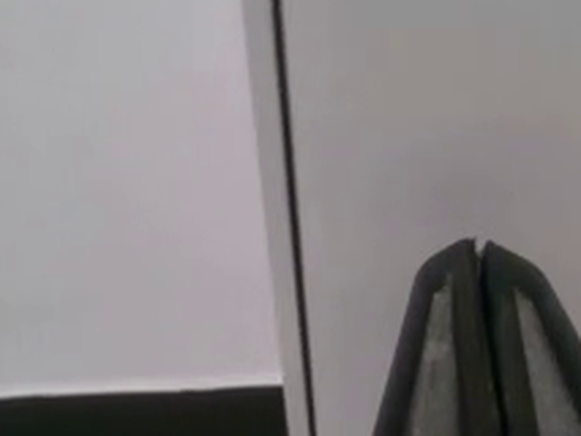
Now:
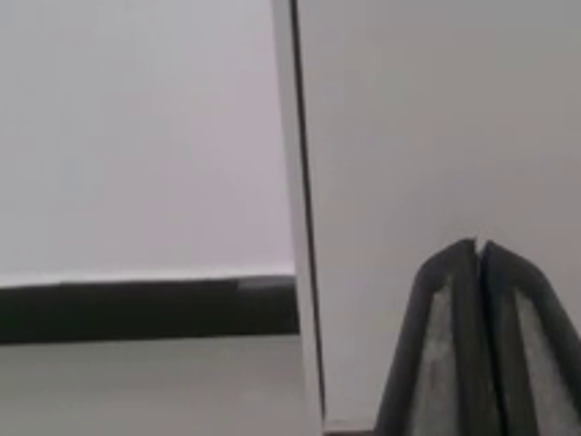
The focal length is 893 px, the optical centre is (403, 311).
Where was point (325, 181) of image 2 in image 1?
[323, 378]
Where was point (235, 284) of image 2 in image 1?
[219, 394]
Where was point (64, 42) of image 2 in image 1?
[12, 135]
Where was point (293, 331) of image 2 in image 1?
out of view
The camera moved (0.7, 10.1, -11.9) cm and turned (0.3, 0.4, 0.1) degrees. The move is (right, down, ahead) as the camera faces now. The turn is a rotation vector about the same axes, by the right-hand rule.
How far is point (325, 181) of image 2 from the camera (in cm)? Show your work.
Same point in image 1: (323, 378)
Lens distortion: small
Corrected for the turn = (323, 378) rotated by (-0.3, -0.4, -0.1) degrees = (317, 383)
Parallax in y = 383 - 181 = 202 px
Pixels from centre = 383 - 311 = 72 px
Depth = (focal length * move down - pixels from centre * move ahead) / parallax = (893 * 10.1 - 72 * (-11.9)) / 202 = (9019.3 - (-856.8)) / 202 = 9876.1 / 202 = 48.9 cm
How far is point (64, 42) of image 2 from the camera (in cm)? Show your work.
Same point in image 1: (12, 135)
Lens distortion: small
Corrected for the turn = (12, 135) rotated by (-0.3, -0.4, -0.1) degrees = (5, 140)
Parallax in y = 140 - 42 = 98 px
Pixels from centre = 140 - 311 = -171 px
Depth = (focal length * move down - pixels from centre * move ahead) / parallax = (893 * 10.1 - (-171) * (-11.9)) / 98 = (9019.3 - 2034.9) / 98 = 6984.4 / 98 = 71.3 cm
